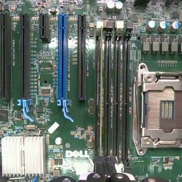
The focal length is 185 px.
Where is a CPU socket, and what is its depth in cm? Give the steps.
Location: (168, 107)
Opposite edges: (166, 72), (166, 147)
Size in the image = 147 − 72 = 75 px
Real size ≈ 8.2 cm
Distance = focal length × real size / size in the image = 185 × 8.2 / 75 = 20.2 cm
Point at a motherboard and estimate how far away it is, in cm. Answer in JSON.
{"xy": [80, 127], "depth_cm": 20.4}
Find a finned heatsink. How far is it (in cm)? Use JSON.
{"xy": [23, 156], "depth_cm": 19.4}
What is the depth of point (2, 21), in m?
0.189
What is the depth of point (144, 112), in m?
0.203
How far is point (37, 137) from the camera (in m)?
0.197
